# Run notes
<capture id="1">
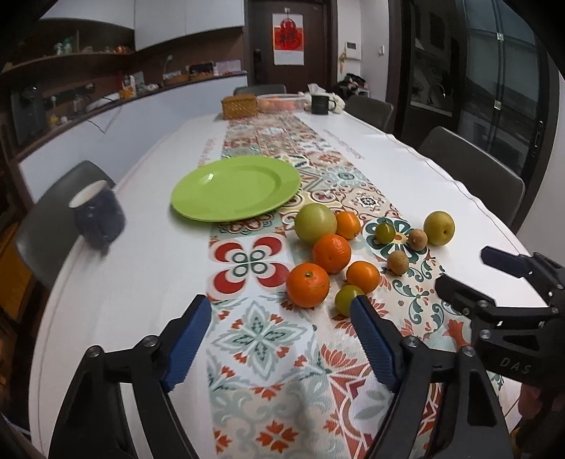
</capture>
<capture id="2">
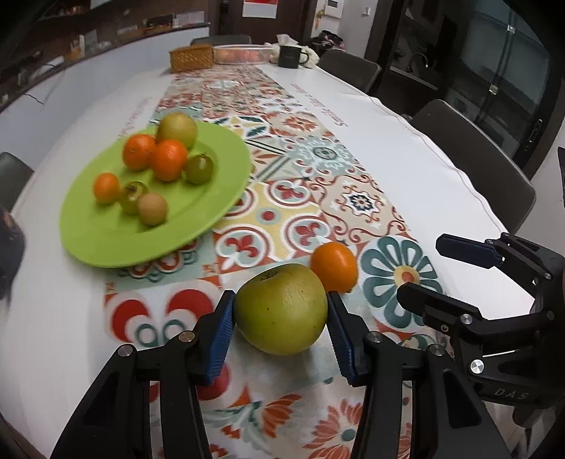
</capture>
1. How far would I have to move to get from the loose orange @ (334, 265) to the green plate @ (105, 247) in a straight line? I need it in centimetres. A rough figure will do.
17
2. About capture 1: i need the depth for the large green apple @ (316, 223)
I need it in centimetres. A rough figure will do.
23
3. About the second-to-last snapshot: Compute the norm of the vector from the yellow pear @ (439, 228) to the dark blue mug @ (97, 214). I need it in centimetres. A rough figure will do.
48
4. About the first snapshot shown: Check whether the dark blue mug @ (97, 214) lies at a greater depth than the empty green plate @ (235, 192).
Nope.
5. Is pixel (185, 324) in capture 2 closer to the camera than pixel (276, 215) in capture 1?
Yep.
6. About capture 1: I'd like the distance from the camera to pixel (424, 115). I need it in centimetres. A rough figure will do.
164
